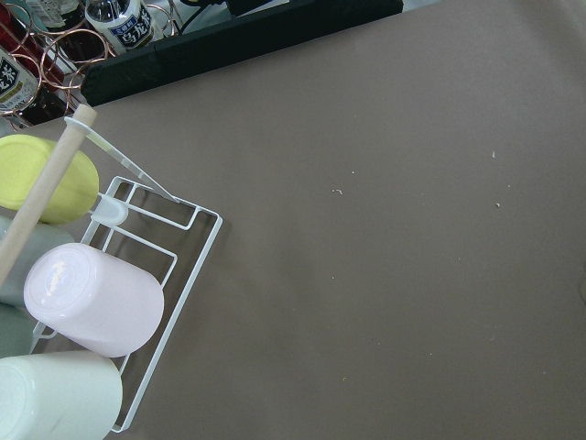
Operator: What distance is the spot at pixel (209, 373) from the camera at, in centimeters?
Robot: 41.5 centimeters
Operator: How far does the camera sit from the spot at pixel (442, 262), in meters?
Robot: 0.420 meters
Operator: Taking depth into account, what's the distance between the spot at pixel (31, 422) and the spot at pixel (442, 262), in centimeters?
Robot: 35.8 centimeters
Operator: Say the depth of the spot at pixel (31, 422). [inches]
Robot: 10.4 inches
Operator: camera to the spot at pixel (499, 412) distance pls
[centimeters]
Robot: 37.9 centimeters
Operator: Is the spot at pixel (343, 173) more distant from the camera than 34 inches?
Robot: No
